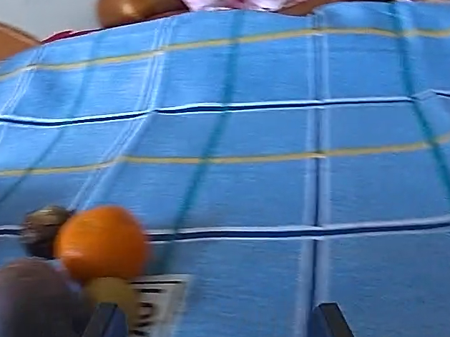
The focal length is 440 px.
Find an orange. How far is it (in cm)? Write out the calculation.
Location: (100, 240)
Edges: (55, 248), (147, 240)
Apparent span = sqrt((147 - 55)^2 + (248 - 240)^2) = 92 px
Physical span: about 4.6 cm
Depth = focal length * physical span / apparent span = 440 * 4.6 / 92 = 22.0 cm
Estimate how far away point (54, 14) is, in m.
2.27
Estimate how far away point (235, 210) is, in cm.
25.3
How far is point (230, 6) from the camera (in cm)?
217.2
